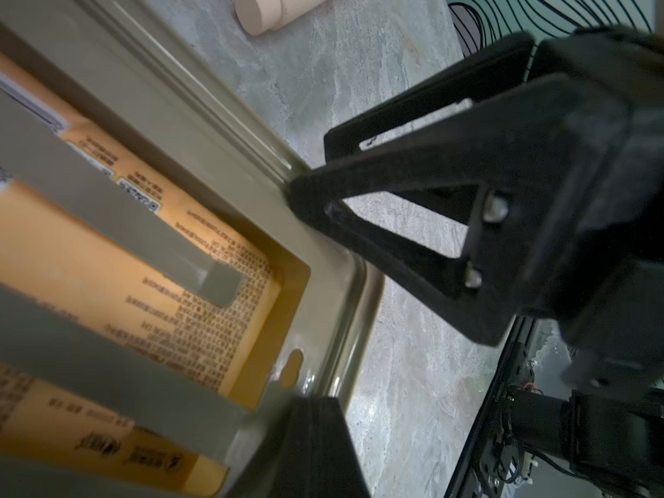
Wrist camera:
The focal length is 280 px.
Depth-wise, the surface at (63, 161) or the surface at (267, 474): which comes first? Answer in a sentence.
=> Out of the surface at (63, 161) and the surface at (267, 474), closest to the camera is the surface at (63, 161).
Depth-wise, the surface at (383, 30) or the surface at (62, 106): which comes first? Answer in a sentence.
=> Out of the surface at (383, 30) and the surface at (62, 106), closest to the camera is the surface at (62, 106).
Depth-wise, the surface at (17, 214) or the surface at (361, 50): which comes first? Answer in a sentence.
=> Out of the surface at (17, 214) and the surface at (361, 50), closest to the camera is the surface at (17, 214).
